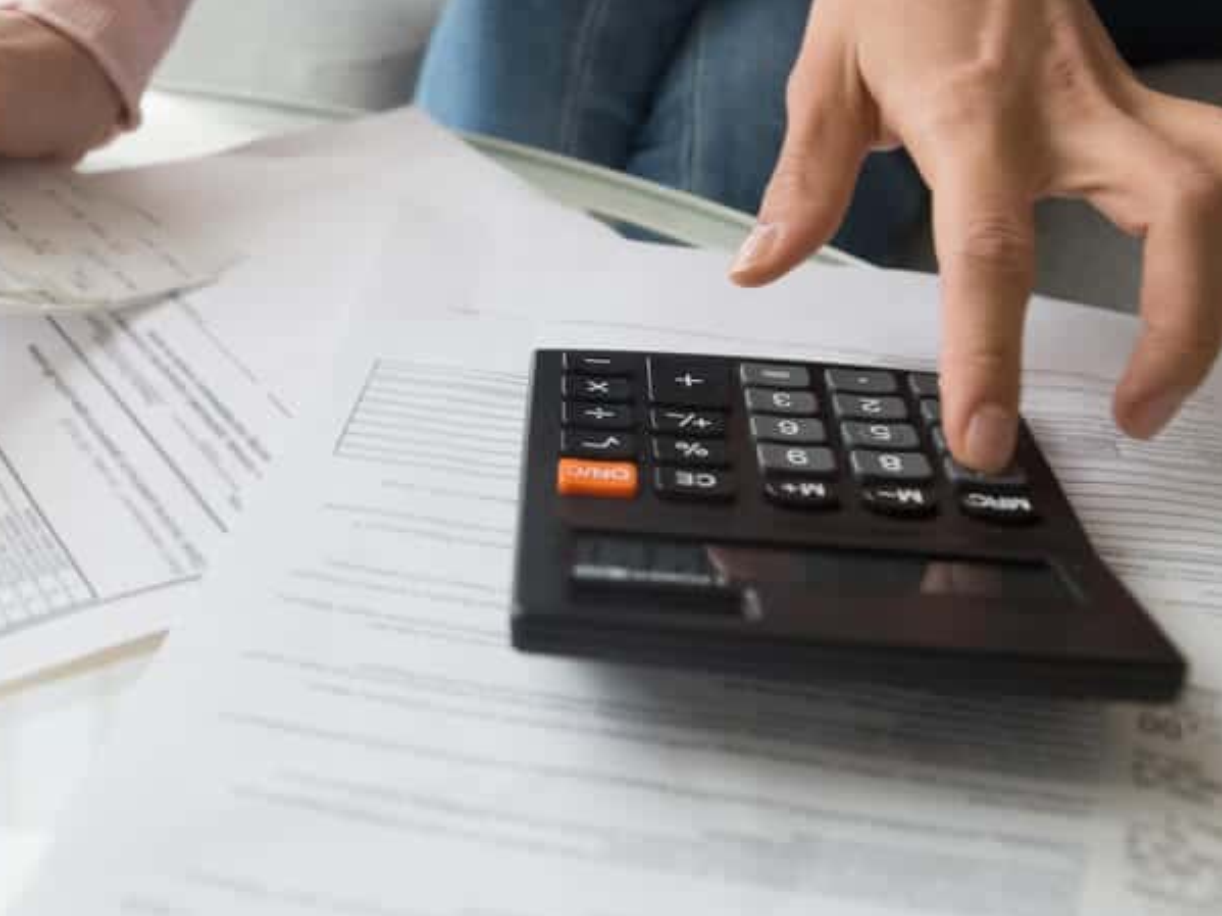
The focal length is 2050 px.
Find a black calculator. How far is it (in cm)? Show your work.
Pixel: (804, 533)
Endpoints: (529, 464), (1182, 657)
Apparent span = √((1182 - 529)² + (657 - 464)²) = 681 px
Physical span ≈ 15.3 cm
Distance from the camera = focal length × physical span / apparent span = 2050 × 15.3 / 681 = 46.1 cm
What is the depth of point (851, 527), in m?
0.466
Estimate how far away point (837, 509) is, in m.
0.472
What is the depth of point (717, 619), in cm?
43.6
